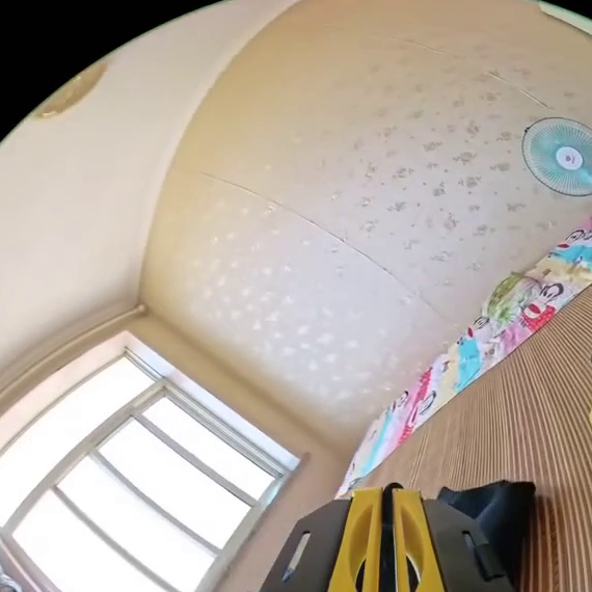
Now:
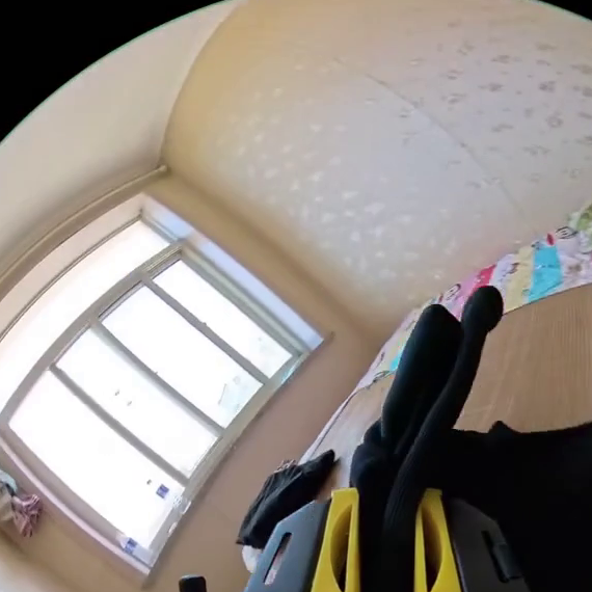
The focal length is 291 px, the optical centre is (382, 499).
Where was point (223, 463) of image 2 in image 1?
[222, 582]
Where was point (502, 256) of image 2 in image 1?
[436, 358]
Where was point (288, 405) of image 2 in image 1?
[276, 523]
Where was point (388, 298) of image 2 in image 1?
[351, 415]
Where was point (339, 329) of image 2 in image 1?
[312, 449]
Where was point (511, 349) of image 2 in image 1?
[447, 436]
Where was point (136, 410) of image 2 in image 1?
[136, 534]
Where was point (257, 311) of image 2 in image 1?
[238, 440]
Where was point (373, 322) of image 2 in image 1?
[341, 439]
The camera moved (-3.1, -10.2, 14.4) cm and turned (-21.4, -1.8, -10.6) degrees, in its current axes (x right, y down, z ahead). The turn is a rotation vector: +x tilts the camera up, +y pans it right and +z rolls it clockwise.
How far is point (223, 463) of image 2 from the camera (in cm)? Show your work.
In image 1: (222, 582)
Lens distortion: too large to triangulate
Depth by eye ≈ 183.2 cm
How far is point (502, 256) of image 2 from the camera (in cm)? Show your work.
In image 1: (436, 358)
Lens distortion: too large to triangulate
Depth by eye ≈ 131.0 cm
